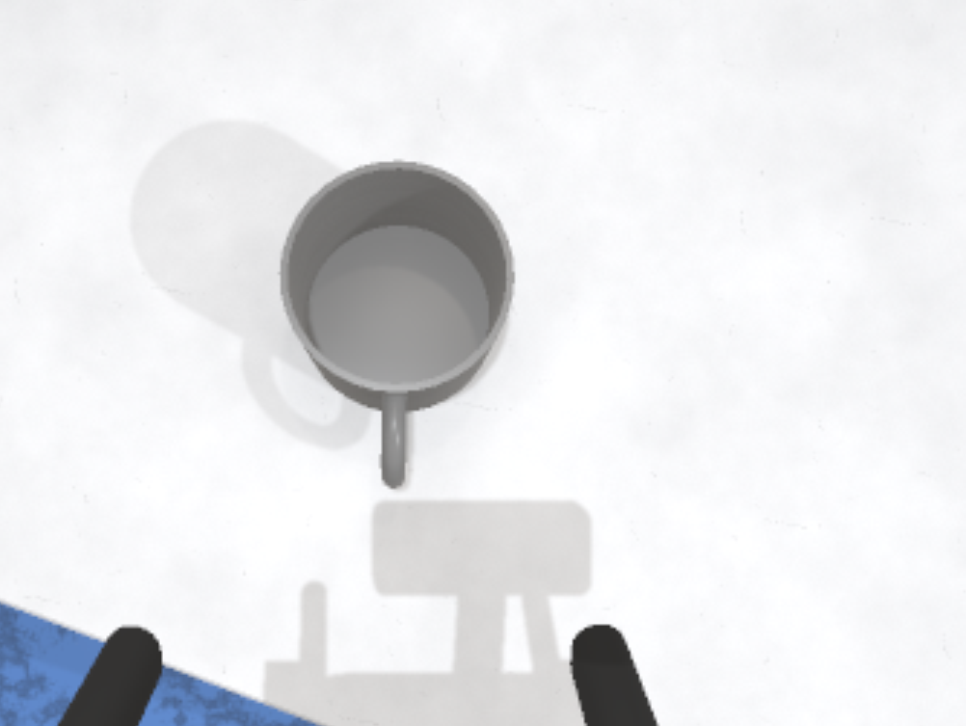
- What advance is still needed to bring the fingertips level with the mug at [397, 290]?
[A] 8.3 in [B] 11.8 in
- B
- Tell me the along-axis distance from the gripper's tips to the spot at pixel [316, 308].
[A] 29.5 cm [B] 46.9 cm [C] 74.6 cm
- A
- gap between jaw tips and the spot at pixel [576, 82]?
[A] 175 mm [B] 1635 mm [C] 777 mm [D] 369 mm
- D
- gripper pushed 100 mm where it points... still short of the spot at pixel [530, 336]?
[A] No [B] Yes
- B
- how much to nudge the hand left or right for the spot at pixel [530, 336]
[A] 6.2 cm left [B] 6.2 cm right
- B
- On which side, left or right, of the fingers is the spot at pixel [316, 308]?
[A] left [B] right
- A
